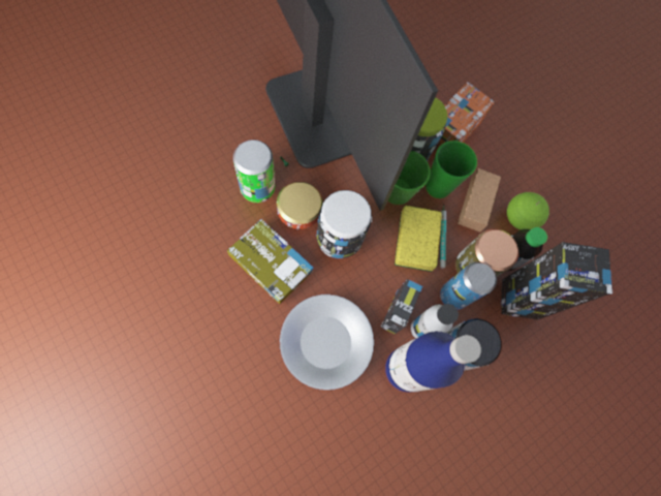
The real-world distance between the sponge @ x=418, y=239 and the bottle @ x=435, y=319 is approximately 19 centimetres.
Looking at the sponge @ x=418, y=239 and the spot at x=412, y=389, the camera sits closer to the spot at x=412, y=389.
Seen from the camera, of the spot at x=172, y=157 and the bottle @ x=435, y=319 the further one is the spot at x=172, y=157.
